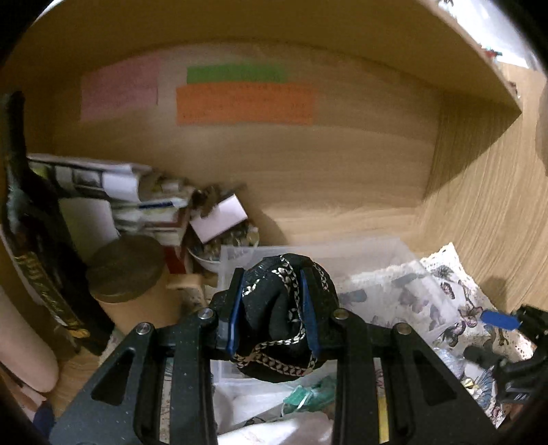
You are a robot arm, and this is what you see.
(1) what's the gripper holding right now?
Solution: a bunched-up black cloth with a white pattern
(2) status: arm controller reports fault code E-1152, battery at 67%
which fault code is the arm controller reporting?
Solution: the arm controller is reporting fault code E-1152.
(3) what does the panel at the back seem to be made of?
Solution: light-coloured wood
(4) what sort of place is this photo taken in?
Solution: it looks like a cluttered wooden shelf or desk nook with papers, a bottle and a white bin on it.
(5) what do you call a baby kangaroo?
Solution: a joey
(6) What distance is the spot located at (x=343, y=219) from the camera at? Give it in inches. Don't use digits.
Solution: sixteen inches
